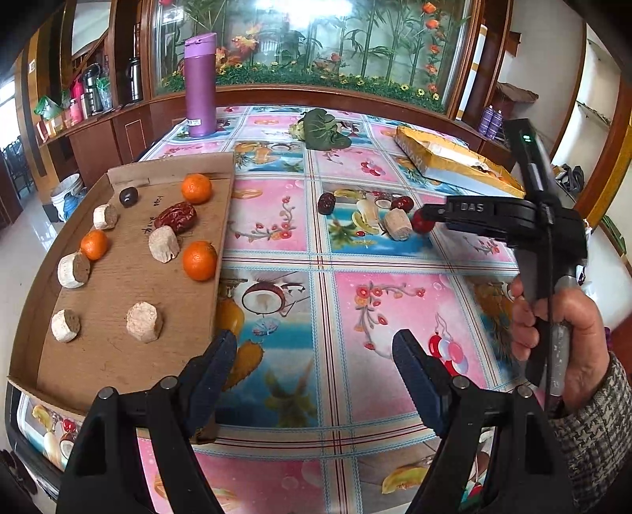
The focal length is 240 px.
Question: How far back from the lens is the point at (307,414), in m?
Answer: 0.133 m.

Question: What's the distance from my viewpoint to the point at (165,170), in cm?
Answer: 26.1 cm.

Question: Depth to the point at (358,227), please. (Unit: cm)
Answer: 26.0 cm.

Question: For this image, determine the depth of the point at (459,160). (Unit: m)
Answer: 0.482 m.

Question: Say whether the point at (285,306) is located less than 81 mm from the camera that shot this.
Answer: No.

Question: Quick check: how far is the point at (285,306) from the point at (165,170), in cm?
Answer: 24.9 cm.

